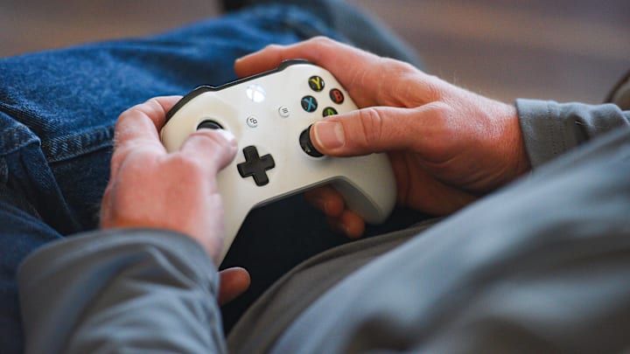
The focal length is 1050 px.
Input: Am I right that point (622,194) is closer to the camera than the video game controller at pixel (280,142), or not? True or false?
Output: true
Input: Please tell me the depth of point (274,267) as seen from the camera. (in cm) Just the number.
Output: 64.7
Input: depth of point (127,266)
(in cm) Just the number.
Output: 49.3
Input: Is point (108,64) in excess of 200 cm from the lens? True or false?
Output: false
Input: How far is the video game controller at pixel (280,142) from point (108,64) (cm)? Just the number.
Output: 16.1
